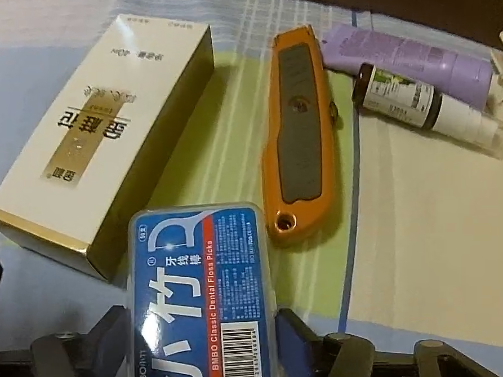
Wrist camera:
> Suppose a robot must pull the small spray bottle located at (428, 105), not push it, so it ends up further off-centre in the image. Which side of the small spray bottle located at (428, 105) should the gripper hold, left or right?
right
> If a grasp were aimed at the exact centre of this view, on which side of the purple tube would the gripper close, right or left?
left
> Suppose a sheet of paper hides the photo's right half. Would most of the purple tube be hidden?
yes
> If the robot turns its camera a little to the right, does the small spray bottle located at (428, 105) move toward the middle of the view?
yes
